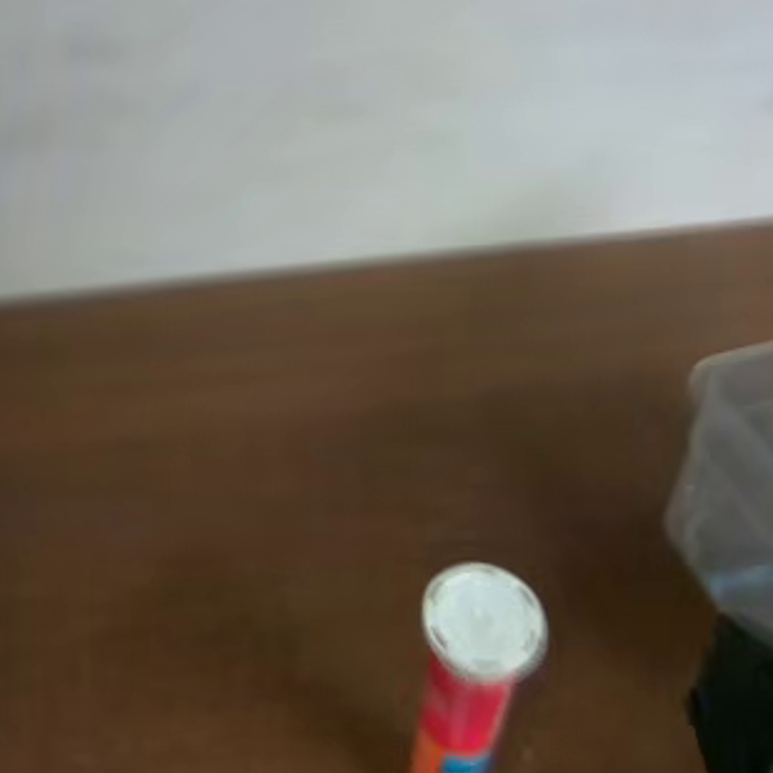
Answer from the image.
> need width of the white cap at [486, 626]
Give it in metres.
I'd say 0.03 metres.
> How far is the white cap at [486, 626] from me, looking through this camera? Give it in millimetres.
The depth is 230 millimetres.
